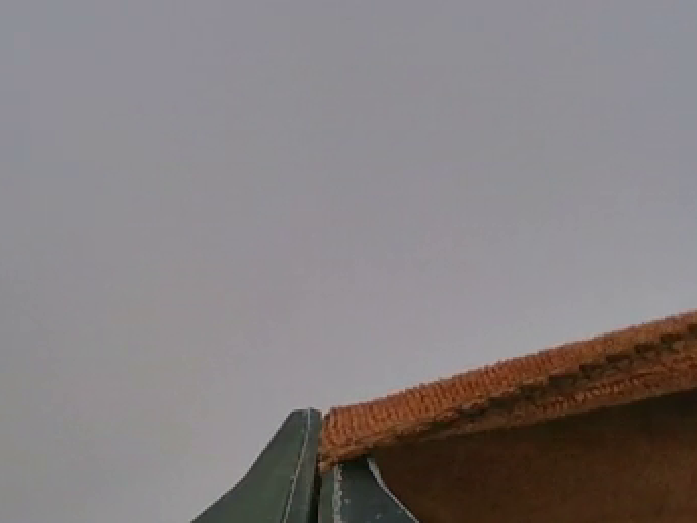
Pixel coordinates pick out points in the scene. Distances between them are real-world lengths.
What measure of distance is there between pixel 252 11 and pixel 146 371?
29.2 cm

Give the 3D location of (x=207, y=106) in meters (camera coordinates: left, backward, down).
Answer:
(0.091, -0.522, -0.101)

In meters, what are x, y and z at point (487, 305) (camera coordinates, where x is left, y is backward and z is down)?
(-0.121, -0.684, 0.038)

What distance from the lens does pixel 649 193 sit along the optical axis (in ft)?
2.182

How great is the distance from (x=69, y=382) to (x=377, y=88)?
324mm

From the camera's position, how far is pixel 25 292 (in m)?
0.560

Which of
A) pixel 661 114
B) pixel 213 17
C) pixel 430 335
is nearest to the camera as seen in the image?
pixel 213 17

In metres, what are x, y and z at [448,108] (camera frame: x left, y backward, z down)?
(-0.072, -0.569, -0.109)

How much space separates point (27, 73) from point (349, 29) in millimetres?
201

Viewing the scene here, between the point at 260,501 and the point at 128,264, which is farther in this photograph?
the point at 128,264

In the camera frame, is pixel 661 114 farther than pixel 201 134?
Yes

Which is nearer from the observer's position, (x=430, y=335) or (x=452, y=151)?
(x=452, y=151)

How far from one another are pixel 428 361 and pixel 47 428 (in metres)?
0.324

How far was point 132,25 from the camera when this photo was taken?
19.03 inches

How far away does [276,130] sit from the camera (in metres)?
0.543

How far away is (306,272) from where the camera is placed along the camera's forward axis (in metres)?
0.615

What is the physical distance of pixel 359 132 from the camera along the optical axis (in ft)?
1.841

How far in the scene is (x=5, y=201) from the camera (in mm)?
521

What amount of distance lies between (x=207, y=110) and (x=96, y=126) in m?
0.071

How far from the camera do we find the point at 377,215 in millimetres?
604

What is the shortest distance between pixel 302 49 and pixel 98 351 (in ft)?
0.903

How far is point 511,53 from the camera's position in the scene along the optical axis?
0.559 meters

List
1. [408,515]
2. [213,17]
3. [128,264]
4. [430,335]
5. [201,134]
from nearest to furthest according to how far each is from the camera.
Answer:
[408,515] → [213,17] → [201,134] → [128,264] → [430,335]
